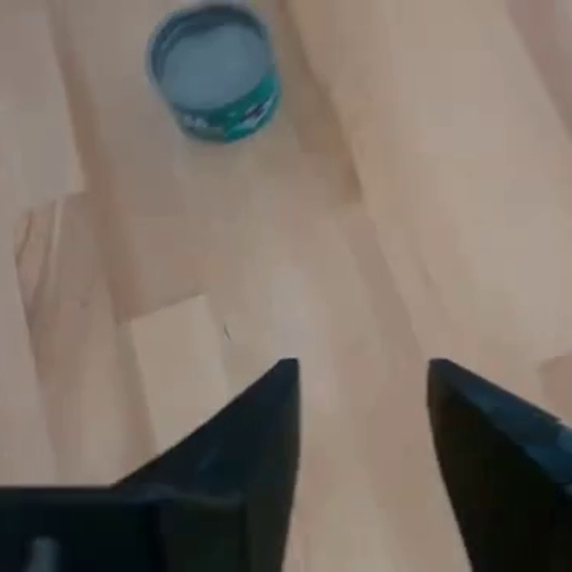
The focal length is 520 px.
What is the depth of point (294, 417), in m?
0.090
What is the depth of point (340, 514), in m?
0.229
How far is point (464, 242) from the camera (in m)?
0.253
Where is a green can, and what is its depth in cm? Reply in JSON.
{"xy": [210, 62], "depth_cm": 25.5}
